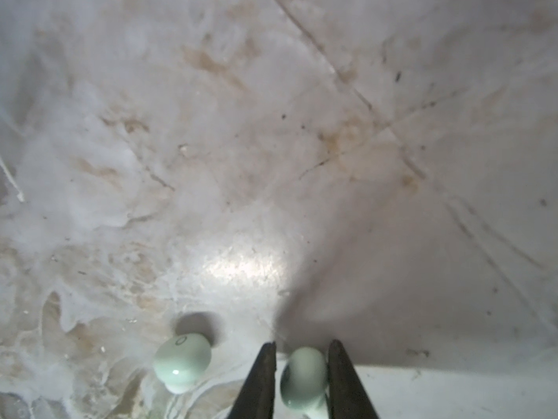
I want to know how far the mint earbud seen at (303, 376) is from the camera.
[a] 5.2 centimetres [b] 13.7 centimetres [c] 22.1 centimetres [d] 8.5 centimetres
d
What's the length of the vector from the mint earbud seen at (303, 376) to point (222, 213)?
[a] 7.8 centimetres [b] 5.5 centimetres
b
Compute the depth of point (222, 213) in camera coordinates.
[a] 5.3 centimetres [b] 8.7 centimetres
b
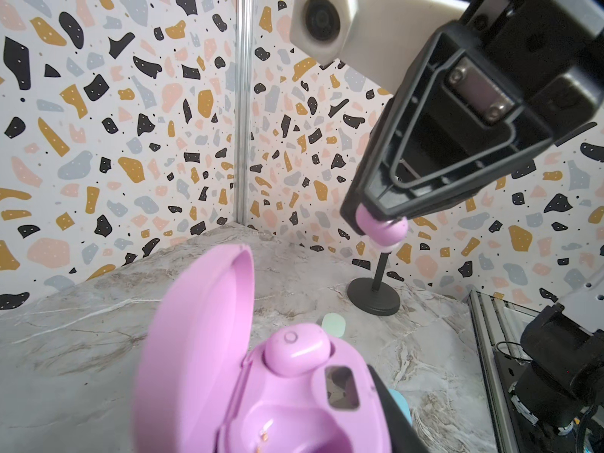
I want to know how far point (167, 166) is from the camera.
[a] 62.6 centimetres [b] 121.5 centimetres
a
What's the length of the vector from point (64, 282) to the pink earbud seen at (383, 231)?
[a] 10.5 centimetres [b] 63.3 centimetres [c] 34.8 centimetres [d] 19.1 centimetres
b
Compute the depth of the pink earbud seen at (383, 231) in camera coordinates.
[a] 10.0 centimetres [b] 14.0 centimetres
a
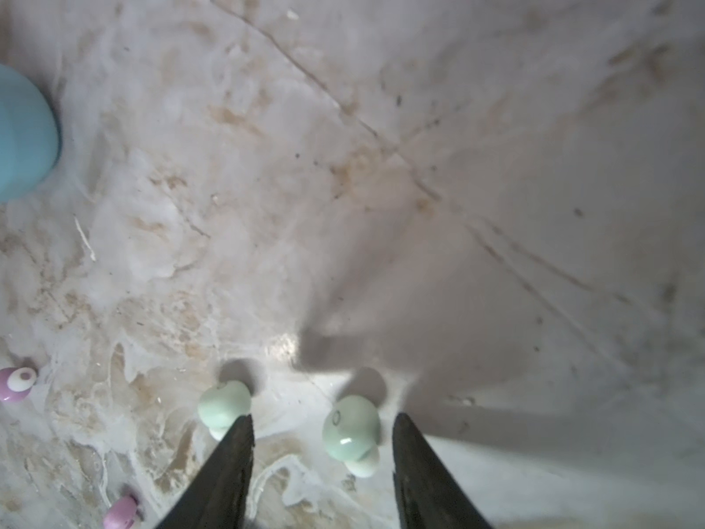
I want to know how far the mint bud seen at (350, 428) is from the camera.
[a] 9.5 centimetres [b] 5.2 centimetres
a
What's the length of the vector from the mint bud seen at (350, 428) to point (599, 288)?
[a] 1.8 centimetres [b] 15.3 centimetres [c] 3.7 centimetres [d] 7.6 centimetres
d
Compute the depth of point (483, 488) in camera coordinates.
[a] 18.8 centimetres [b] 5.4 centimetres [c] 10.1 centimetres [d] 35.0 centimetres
c
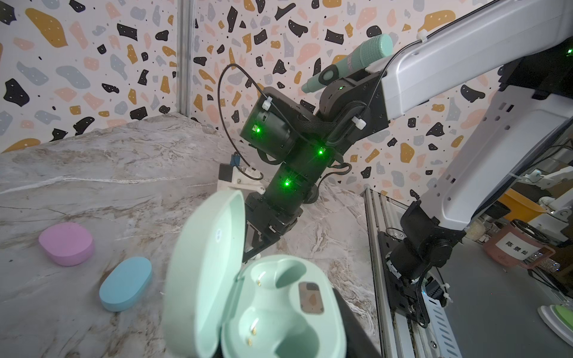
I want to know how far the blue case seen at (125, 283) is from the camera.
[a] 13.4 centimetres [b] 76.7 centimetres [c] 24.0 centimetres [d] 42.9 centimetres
c
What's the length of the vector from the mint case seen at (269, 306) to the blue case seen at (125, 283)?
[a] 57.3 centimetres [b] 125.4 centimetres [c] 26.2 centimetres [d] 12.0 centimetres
c
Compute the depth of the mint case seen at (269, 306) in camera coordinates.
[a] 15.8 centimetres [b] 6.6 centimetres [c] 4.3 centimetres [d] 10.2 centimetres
b
